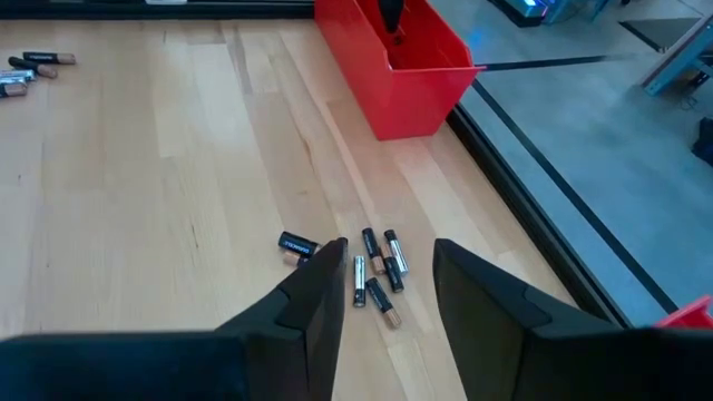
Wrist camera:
<question>How far off is the surface at 148,136 from whoever took this picture (mm)? Return JSON.</question>
<answer>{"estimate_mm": 355}</answer>
<question>how far away is the surface at 490,35 from the camera in this shot
I need it in mm. Return JSON.</question>
<answer>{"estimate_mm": 2436}</answer>
<question>Of the two, the surface at 604,318 and the surface at 329,266, which one is farther back? Return JSON.</question>
<answer>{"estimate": "surface at 604,318"}</answer>
<question>Less than 200 mm from the camera: is that where the surface at 226,262 is? Return JSON.</question>
<answer>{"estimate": false}</answer>
<question>What's the z-distance of the surface at 54,211 from the camera (mm)? Return JSON.</question>
<answer>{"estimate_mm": 291}</answer>
<question>Please report the distance between the lens and the surface at 42,166. I need it in mm. Return JSON.</question>
<answer>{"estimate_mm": 312}</answer>
